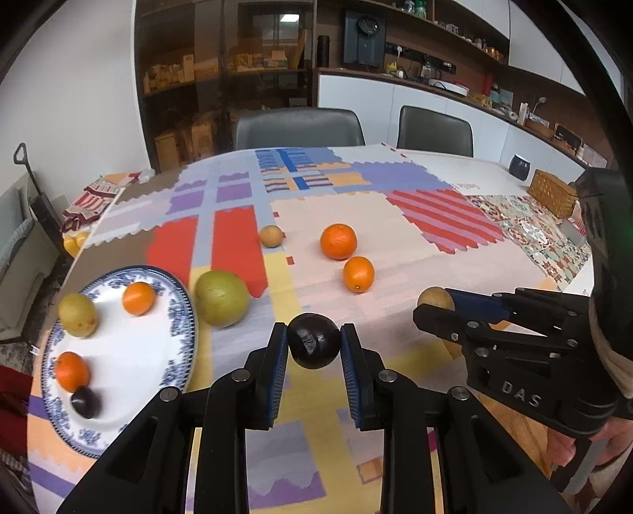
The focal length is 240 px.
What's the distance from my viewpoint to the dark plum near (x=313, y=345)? 0.108 meters
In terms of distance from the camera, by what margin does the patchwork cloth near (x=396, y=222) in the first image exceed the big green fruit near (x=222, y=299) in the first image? 0.152 meters
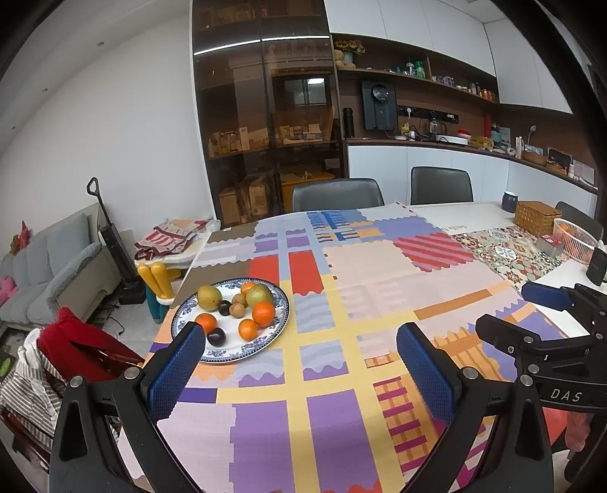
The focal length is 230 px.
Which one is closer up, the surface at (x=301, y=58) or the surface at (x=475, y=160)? the surface at (x=301, y=58)
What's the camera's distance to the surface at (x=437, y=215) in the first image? 0.354 meters
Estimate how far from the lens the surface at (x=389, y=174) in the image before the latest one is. 0.466 meters
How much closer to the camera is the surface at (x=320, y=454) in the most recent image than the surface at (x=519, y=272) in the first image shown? 0.080 meters
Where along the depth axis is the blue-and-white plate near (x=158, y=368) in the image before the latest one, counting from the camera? 0.157 meters
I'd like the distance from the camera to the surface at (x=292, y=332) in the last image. 0.352 meters
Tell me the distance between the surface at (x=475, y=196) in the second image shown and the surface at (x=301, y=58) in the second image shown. 1.557 meters
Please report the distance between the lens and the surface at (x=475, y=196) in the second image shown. 1.375 meters
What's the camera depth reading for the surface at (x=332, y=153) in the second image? 1.425 meters
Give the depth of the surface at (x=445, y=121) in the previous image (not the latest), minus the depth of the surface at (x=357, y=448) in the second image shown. 0.549 meters
